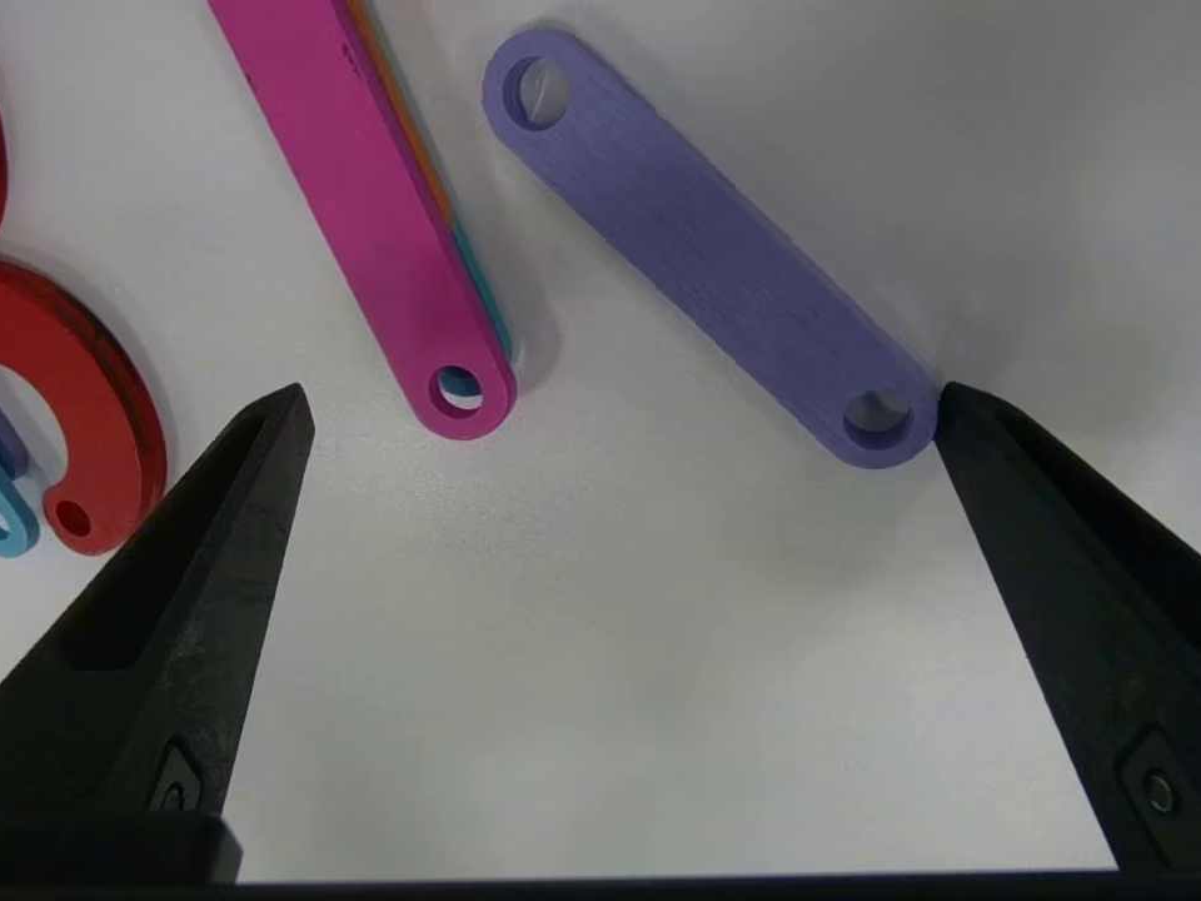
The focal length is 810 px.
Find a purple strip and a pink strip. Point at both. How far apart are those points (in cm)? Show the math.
Purple strip: at (708, 252), depth ≈ 12.3 cm
Pink strip: at (362, 202), depth ≈ 12.9 cm
Gap in the image plane ≈ 5.5 cm
Depth gap = 12.9 - 12.3 = 0.6 cm
Straight-line distance = √(gap in the image plane² + depth gap²) = √(5.5² + 0.6²) = 5.5 cm
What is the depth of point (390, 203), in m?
0.13
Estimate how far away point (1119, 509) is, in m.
0.09
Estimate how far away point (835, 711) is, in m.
0.16
